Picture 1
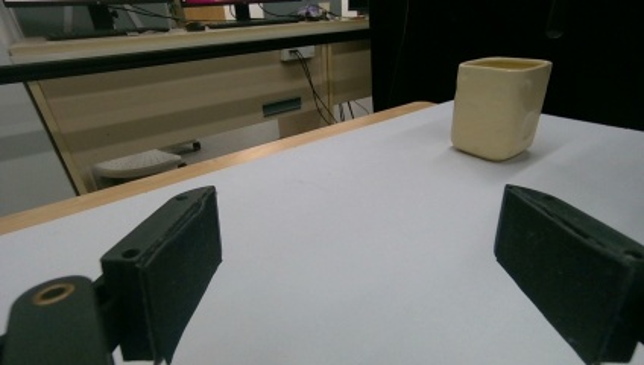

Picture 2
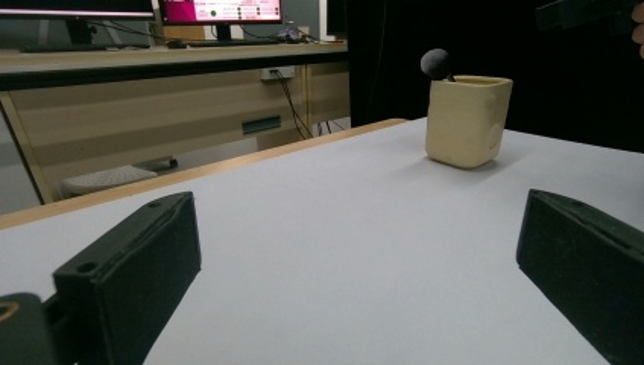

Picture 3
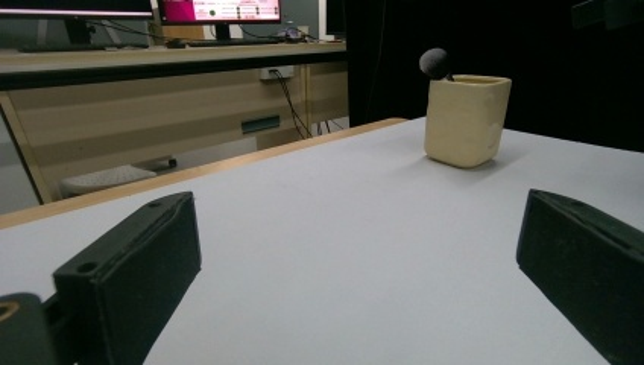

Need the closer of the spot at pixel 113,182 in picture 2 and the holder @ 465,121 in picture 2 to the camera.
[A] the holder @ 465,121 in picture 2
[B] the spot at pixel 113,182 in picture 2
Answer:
A
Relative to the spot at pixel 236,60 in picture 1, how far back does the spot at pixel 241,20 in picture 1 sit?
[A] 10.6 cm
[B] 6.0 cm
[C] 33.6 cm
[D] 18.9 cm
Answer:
C
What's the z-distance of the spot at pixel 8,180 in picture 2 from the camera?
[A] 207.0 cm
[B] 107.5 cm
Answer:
B
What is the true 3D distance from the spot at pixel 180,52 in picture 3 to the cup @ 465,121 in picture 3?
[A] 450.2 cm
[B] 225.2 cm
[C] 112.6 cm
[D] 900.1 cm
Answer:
C
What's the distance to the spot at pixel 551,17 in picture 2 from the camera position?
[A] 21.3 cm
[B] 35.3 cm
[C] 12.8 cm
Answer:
B
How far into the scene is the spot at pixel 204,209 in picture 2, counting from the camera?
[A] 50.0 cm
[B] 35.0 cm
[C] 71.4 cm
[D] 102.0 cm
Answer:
B
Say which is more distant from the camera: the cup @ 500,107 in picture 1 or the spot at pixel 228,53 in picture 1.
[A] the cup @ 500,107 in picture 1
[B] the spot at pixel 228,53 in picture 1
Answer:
B
